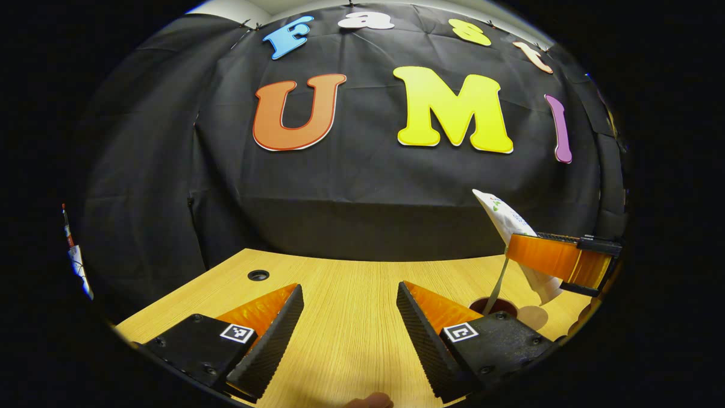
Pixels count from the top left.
Could you estimate how far the wooden desk at (344,322) is from the camera?
250 mm

I'd like the distance from the camera to the spot at pixel (429,166).
467 mm

So how far is the wooden desk at (344,322) from the spot at pixel (342,275)?
163 mm

Depth difference? the spot at pixel (405,241) vs. the spot at pixel (342,275).
88 mm

Relative to the camera, is the spot at pixel (449,319) farther off than the spot at pixel (251,266)? Return a boolean.
false

For this image, determine the depth of the spot at pixel (361,174).
481 mm

